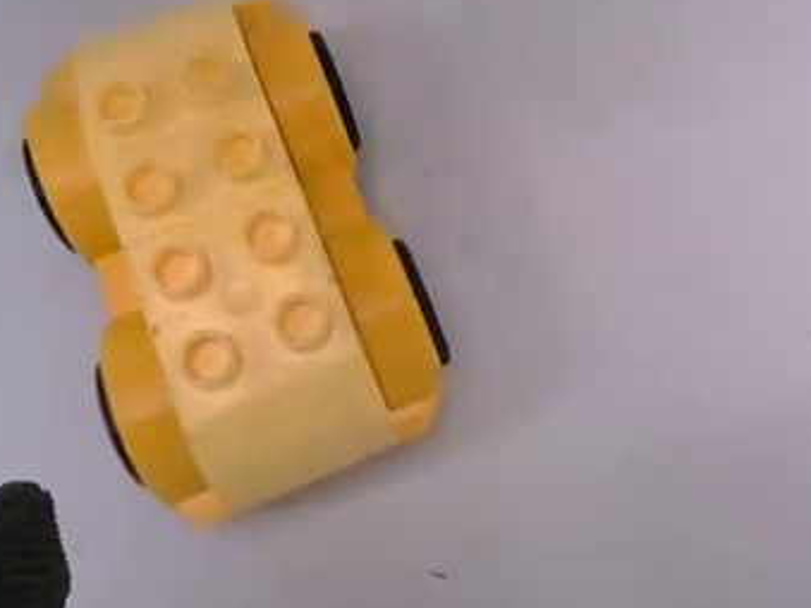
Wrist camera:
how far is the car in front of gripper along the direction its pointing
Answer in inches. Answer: 2.7
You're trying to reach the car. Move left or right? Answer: left
